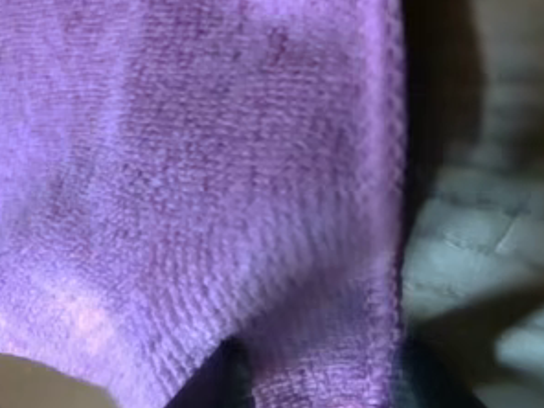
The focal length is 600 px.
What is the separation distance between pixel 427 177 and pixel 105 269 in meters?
0.07

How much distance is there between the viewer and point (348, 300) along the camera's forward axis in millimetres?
92

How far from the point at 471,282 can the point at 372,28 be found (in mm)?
38

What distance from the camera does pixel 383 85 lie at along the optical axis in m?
0.07

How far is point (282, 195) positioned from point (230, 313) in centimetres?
2.5

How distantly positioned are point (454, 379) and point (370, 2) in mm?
49

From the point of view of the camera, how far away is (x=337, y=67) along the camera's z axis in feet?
0.26

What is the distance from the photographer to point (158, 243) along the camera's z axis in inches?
4.30

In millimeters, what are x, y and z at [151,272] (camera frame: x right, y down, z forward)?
(-22, 12, 112)

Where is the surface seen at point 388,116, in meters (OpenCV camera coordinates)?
(0.015, -0.011, 0.077)

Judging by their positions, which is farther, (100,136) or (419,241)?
(100,136)

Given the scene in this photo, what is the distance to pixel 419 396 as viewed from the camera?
0.08 m

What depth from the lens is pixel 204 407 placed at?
0.239 ft

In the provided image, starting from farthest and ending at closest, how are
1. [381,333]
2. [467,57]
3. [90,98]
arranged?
1. [90,98]
2. [381,333]
3. [467,57]

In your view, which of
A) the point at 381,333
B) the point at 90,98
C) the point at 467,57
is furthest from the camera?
the point at 90,98

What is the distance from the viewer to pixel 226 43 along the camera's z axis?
0.09 metres

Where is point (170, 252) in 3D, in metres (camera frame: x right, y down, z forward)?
(-0.018, 0.008, 0.108)

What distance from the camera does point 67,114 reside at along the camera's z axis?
11.8 cm

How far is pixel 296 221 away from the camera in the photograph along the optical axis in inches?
3.56

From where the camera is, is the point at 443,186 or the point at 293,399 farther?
the point at 293,399

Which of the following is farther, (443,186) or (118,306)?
(118,306)

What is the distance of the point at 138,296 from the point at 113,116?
0.112ft
